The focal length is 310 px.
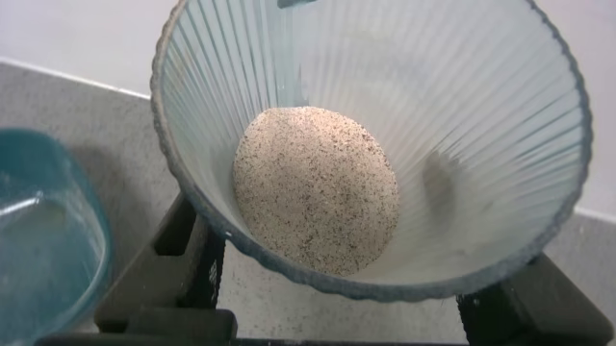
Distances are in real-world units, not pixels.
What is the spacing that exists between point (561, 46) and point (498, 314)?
0.080 metres

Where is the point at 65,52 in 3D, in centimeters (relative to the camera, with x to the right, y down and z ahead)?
(-31.8, -16.4, 40.9)

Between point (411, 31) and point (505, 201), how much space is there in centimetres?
7.4

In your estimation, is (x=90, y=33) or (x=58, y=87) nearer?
(x=90, y=33)

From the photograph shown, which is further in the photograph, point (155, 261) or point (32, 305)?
point (32, 305)

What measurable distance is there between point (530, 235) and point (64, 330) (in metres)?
0.274

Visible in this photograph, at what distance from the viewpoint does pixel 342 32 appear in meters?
0.130

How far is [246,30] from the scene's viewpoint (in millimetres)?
112

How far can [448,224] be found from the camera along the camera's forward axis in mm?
115

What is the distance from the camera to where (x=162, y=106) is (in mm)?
75

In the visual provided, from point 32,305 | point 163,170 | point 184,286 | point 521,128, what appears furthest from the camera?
point 163,170

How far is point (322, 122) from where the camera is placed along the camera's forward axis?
15.6 centimetres

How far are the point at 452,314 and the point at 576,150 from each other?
298 millimetres

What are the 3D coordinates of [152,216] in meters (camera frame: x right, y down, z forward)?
(-0.169, 0.044, 0.342)

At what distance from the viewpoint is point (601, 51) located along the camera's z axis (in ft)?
0.901

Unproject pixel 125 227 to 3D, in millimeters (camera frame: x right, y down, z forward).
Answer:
(-193, 55, 333)

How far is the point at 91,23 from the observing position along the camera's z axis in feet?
1.203

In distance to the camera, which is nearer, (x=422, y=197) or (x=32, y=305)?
(x=422, y=197)

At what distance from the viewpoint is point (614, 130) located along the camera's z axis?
1.050 ft

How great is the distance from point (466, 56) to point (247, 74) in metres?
0.083

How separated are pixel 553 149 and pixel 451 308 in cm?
29.4

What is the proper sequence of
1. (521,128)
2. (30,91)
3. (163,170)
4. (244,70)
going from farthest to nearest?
(30,91) > (163,170) > (244,70) > (521,128)

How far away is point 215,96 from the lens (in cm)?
10.9
